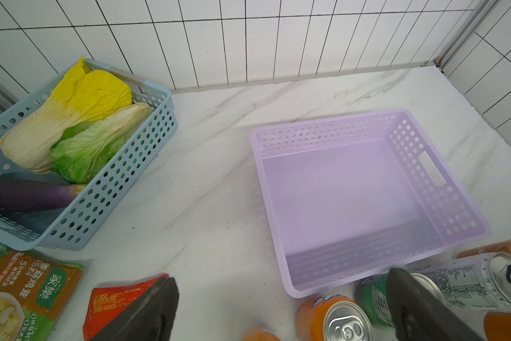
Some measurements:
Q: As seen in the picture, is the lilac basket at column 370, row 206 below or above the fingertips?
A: Above.
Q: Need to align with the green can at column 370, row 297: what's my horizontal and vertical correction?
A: Right: 5.4 inches / down: 7.5 inches.
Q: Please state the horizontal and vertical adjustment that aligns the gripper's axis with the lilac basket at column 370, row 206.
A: Right: 7.7 inches / down: 6.4 inches.
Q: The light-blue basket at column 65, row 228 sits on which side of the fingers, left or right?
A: Left.
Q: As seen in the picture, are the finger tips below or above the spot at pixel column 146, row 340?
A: Above.
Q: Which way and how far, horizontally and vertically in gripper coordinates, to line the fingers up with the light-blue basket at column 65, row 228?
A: Left: 11.0 inches / down: 4.5 inches.
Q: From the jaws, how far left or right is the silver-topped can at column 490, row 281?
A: Right: 9.4 inches.
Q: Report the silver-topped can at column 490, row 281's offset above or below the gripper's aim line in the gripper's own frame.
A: Down: 4.7 inches.
